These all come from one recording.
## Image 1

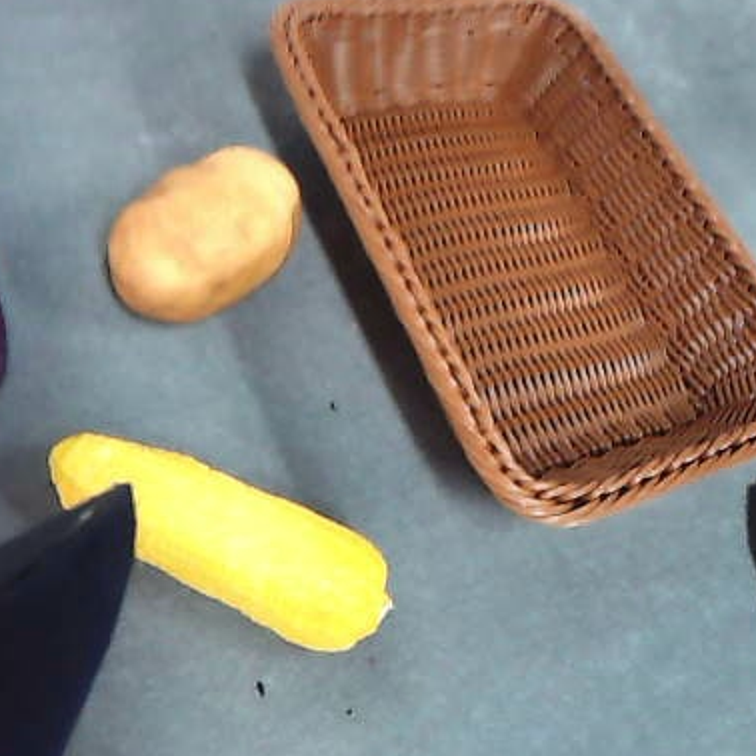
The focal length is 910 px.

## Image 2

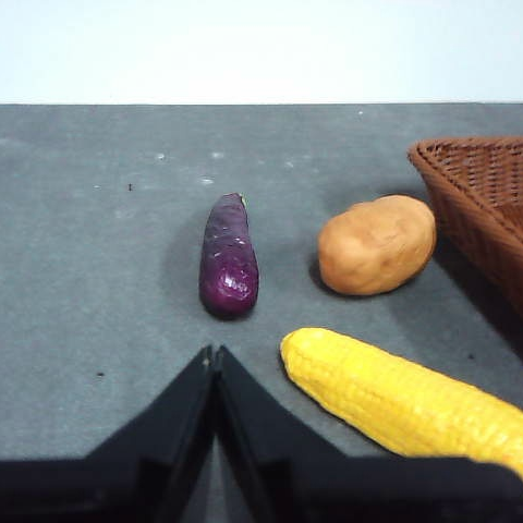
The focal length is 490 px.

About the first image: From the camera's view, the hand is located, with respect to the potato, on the right.
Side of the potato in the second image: right.
